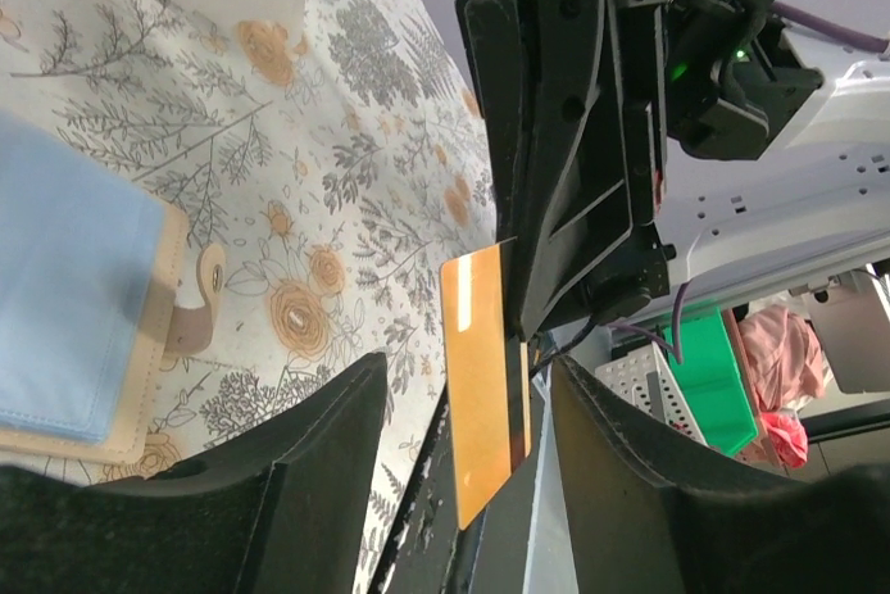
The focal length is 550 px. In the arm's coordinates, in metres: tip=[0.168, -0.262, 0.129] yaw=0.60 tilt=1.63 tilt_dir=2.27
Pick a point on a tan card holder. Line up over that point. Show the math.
Tan card holder: at (150, 350)
Where the gripper would land: (183, 475)
Offset right in the picture ≈ -0.031 m
Offset up in the picture ≈ 0.034 m
Picture right, in the arm's axes = (cos(yaw), sin(yaw)) = (cos(0.60), sin(0.60)) = (0.825, 0.565)
Picture up, in the arm's axes = (-sin(yaw), cos(yaw)) = (-0.565, 0.825)
Move = offset right · picture right + offset up · picture up = -0.031 · (0.825, 0.565) + 0.034 · (-0.565, 0.825) = (-0.045, 0.011) m
Goal = tip + move = (0.168, -0.262) + (-0.045, 0.011) = (0.123, -0.251) m
Distance to move = √((-0.045)² + 0.011²) = 0.046 m
Lined up before the move (within 0.02 m)? 0.046 ≥ 0.02, so no
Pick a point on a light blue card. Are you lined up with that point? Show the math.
Light blue card: at (33, 312)
Where the gripper would land: (183, 475)
Offset right in the picture ≈ -0.067 m
Offset up in the picture ≈ 0.024 m
Picture right, in the arm's axes = (cos(yaw), sin(yaw)) = (cos(0.60), sin(0.60)) = (0.825, 0.565)
Picture up, in the arm's axes = (-sin(yaw), cos(yaw)) = (-0.565, 0.825)
Move = offset right · picture right + offset up · picture up = -0.067 · (0.825, 0.565) + 0.024 · (-0.565, 0.825) = (-0.069, -0.018) m
Goal = tip + move = (0.168, -0.262) + (-0.069, -0.018) = (0.099, -0.280) m
Distance to move = √((-0.069)² + (-0.018)²) = 0.071 m
Lined up (within 0.02 m)? 0.071 ≥ 0.02, so no
